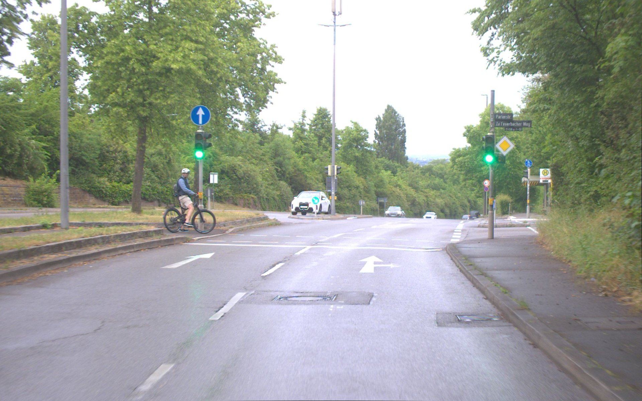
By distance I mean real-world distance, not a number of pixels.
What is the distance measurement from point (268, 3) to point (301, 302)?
30620 mm

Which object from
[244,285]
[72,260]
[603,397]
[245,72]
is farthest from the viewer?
[245,72]

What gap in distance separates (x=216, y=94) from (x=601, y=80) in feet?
51.0

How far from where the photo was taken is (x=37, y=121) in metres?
61.2

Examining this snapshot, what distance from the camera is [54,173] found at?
65934 mm

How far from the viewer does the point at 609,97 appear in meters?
21.5

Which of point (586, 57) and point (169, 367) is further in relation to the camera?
point (586, 57)

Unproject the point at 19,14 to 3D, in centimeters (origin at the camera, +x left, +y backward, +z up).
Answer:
(411, -1573, 248)

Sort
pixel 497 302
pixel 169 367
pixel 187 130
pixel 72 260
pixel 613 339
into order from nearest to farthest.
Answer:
1. pixel 169 367
2. pixel 613 339
3. pixel 497 302
4. pixel 72 260
5. pixel 187 130

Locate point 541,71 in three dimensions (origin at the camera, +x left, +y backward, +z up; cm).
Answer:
(-512, -2632, 286)

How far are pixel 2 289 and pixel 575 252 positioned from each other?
32.4 feet

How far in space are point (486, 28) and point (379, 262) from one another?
871 centimetres

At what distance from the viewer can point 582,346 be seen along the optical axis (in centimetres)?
956

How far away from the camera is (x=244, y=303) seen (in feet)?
46.7

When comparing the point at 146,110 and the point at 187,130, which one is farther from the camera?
the point at 187,130

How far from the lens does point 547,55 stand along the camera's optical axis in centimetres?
2629

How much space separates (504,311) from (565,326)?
8.25 ft

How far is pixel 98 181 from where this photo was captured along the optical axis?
243 ft

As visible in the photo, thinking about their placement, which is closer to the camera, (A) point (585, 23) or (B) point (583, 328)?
(B) point (583, 328)

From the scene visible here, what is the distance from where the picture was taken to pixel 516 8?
27568 mm

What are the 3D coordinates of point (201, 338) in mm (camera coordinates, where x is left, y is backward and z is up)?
(1125, -10976, -1347)

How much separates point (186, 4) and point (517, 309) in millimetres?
23772

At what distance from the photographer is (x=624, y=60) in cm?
2390
